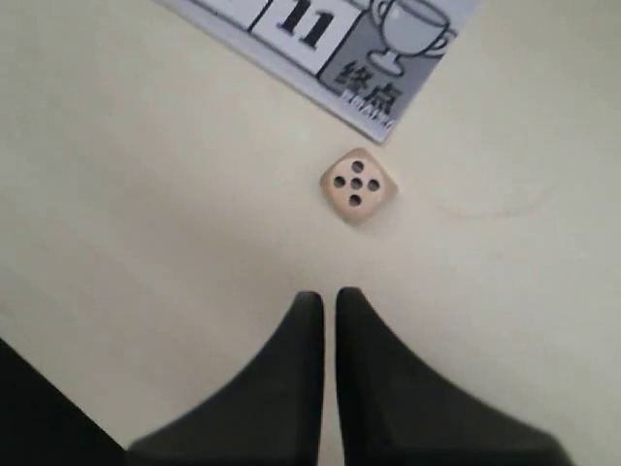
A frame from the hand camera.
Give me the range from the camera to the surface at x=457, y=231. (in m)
I'd say 0.245 m.
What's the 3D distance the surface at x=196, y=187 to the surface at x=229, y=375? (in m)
That's roughly 0.102 m.
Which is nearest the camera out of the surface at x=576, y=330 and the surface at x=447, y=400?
The surface at x=447, y=400 is nearer the lens.
